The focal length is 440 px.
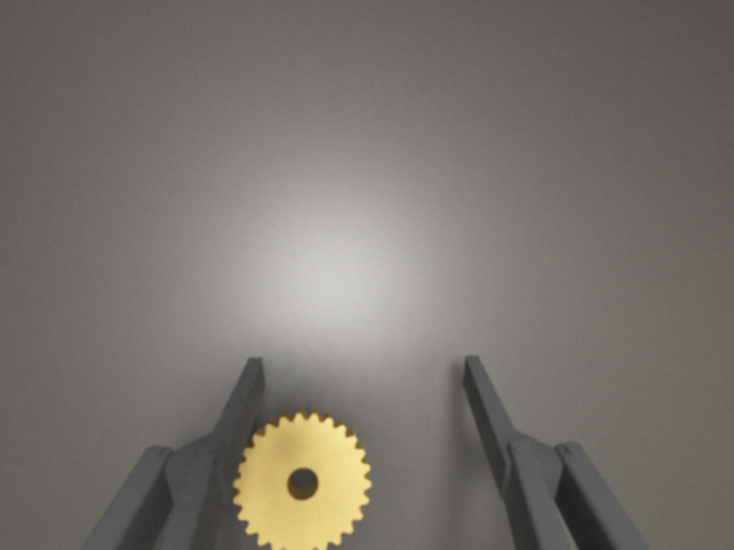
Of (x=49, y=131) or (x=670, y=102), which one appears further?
(x=670, y=102)

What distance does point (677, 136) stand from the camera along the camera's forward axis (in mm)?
224

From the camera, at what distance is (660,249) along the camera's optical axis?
215 mm

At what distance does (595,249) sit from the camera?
212mm

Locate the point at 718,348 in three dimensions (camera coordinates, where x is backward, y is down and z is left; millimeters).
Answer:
(-212, 36, -171)

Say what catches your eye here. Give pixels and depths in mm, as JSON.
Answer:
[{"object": "gear", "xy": [290, 503], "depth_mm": 170}]

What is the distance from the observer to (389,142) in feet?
0.680

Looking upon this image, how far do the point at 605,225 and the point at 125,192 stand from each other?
0.225m

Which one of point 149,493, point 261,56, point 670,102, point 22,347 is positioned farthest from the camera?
point 670,102

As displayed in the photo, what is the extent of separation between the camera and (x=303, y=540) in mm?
169

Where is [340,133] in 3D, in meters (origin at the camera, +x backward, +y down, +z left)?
(-0.205, -0.067, 0.013)

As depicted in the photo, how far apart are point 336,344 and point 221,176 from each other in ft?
0.301

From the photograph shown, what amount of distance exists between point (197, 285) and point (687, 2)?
294mm

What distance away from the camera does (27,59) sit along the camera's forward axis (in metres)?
0.194

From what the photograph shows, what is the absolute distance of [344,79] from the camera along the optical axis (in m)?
0.209

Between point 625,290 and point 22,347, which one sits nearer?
point 22,347

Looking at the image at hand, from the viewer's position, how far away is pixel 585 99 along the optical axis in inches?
8.71

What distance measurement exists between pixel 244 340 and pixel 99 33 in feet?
0.510
